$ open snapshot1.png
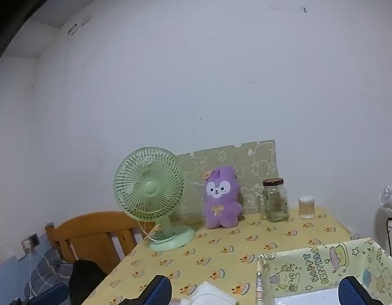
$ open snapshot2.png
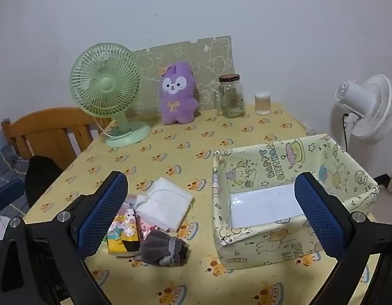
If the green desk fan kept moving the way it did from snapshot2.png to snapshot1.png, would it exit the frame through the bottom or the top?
The bottom.
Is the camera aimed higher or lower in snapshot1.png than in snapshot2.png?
Higher.
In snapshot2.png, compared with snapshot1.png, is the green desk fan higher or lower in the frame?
Higher.
